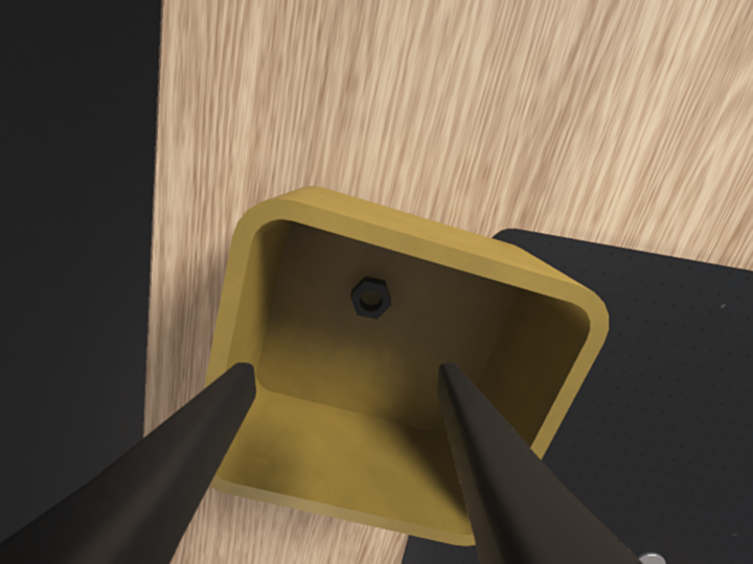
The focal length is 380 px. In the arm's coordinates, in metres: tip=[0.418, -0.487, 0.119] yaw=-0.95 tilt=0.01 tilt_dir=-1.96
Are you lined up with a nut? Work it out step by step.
Nut: pixel (368, 308)
Going straight down, the gripper lands at: (357, 295)
Gap right in the picture ≈ 0.006 m
Gap up in the picture ≈ -0.009 m
Picture right, in the arm's axes = (cos(yaw), sin(yaw)) = (cos(-0.95), sin(-0.95)) = (0.582, -0.813)
Picture up, in the arm's axes = (-sin(yaw), cos(yaw)) = (0.813, 0.582)
Move = gap right × picture right + gap up × picture up = 0.006 × (0.582, -0.813) + (-0.009) × (0.813, 0.582) = (-0.004, -0.010) m
Target = tip + move = (0.418, -0.487) + (-0.004, -0.010) = (0.414, -0.497) m
Length of the move = √((-0.004)² + (-0.010)²) = 0.011 m
Lined up (within 0.02 m)? 0.011 < 0.02, so yes
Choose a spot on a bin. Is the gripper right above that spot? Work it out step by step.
Bin: pixel (378, 379)
Going straight down, the gripper lands at: (357, 295)
Gap right in the picture ≈ 0.011 m
Gap up in the picture ≈ -0.057 m
Picture right, in the arm's axes = (cos(yaw), sin(yaw)) = (cos(-0.95), sin(-0.95)) = (0.582, -0.813)
Picture up, in the arm's axes = (-sin(yaw), cos(yaw)) = (0.813, 0.582)
Move = gap right × picture right + gap up × picture up = 0.011 × (0.582, -0.813) + (-0.057) × (0.813, 0.582) = (-0.040, -0.042) m
Target = tip + move = (0.418, -0.487) + (-0.040, -0.042) = (0.378, -0.529) m
Length of the move = √((-0.040)² + (-0.042)²) = 0.058 m
Lined up (within 0.02 m)? 0.058 ≥ 0.02, so no
